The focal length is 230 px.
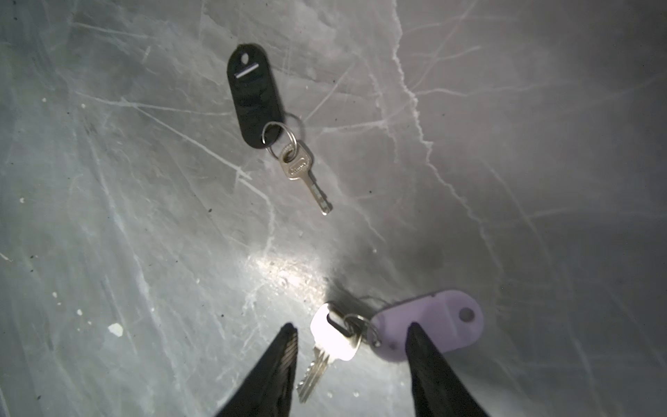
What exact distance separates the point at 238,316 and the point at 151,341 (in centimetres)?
7.0

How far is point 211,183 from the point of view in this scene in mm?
126

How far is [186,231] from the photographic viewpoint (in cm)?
13.3

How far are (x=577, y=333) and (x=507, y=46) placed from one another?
0.10 meters

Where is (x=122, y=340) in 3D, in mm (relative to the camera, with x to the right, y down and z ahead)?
(-149, 85, 153)

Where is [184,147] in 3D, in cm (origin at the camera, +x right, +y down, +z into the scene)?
(-9.2, -2.8, 13.0)

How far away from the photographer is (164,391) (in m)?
0.15

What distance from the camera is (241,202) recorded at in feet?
0.40

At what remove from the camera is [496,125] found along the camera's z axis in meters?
0.09

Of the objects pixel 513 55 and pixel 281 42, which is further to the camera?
pixel 281 42

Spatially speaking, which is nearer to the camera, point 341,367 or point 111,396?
point 341,367

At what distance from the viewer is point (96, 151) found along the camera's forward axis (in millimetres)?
148

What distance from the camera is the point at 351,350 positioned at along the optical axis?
11.1 centimetres

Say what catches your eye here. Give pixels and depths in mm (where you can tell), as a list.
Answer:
- lilac tag (433,330)
- black tag (254,98): 113 mm

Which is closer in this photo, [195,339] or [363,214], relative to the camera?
[363,214]

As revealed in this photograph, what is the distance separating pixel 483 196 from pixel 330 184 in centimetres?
6.4

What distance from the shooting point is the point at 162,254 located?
0.14m

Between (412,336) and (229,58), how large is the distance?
14.6cm
